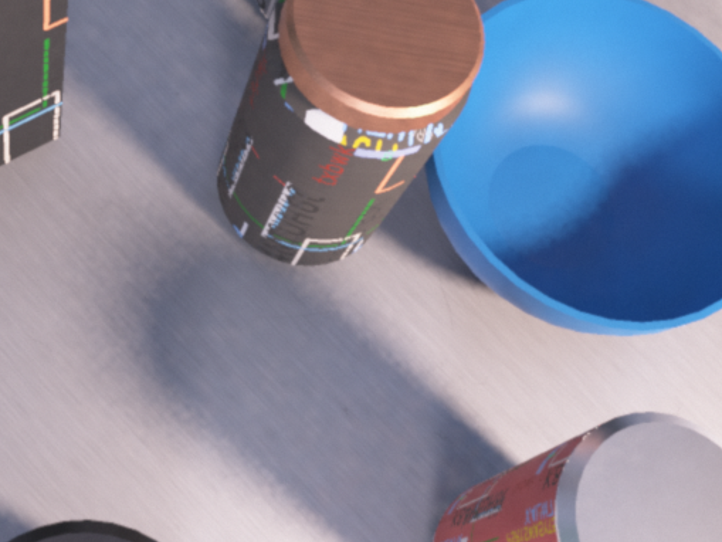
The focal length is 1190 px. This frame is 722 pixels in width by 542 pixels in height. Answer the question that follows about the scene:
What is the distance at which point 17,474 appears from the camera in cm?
41.9

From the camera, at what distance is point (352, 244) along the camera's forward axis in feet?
1.50

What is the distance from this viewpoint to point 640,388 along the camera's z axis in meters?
0.49

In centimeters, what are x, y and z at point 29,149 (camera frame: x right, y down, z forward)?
(-13.0, -4.7, 45.7)

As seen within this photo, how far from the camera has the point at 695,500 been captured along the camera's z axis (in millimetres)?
348

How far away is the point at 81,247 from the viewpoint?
17.81 inches

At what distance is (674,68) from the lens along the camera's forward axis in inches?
19.72

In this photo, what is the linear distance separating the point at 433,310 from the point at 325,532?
0.328ft

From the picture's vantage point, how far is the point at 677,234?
0.50 meters

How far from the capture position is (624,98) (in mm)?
515

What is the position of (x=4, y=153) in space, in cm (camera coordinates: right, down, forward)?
(-13.6, -4.5, 44.7)

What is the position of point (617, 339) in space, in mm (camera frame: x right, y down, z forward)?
(105, 28, 499)

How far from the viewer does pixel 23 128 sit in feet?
1.43
